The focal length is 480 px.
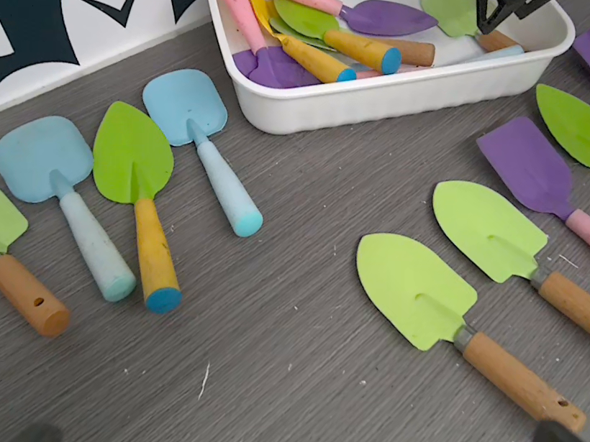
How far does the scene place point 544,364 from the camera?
0.372 m

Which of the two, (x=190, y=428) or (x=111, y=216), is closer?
(x=190, y=428)

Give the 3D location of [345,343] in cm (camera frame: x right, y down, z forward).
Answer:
(3.7, 8.4, 37.0)

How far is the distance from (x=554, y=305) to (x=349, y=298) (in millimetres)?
164

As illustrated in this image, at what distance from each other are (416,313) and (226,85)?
289mm

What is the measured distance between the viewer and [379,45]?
0.456 m

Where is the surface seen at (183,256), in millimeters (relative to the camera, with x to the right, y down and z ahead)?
(-91, 26, 397)

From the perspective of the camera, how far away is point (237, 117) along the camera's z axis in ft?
1.579

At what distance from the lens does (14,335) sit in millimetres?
356

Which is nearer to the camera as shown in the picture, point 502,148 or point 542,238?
point 542,238

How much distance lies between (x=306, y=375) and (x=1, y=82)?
0.412 metres

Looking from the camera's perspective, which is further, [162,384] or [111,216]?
[111,216]

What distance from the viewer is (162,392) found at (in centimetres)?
34.4

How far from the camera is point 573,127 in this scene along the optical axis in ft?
1.585

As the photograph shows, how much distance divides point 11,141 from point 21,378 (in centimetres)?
20.0

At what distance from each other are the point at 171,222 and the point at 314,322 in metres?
0.144

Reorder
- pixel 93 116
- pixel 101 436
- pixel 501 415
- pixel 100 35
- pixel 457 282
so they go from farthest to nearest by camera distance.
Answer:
pixel 100 35
pixel 93 116
pixel 457 282
pixel 501 415
pixel 101 436

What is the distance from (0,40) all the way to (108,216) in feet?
0.697

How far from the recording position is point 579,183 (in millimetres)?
463

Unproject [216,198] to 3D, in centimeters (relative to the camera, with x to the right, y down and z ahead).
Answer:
(-7.0, -2.1, 42.8)

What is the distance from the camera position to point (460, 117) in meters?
0.498

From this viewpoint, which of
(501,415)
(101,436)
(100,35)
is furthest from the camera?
(100,35)

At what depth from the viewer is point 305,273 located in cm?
39.7
